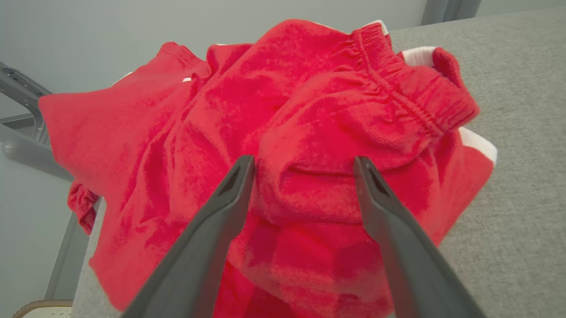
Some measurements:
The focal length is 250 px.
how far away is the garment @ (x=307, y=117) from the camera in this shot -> 11.2 cm
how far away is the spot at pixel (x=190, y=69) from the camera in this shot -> 23.5 cm
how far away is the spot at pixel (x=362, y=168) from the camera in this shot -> 9.3 cm
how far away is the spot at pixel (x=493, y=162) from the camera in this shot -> 12.0 cm
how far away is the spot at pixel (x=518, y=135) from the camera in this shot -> 13.3 cm
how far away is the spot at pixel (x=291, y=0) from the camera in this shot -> 44.0 cm
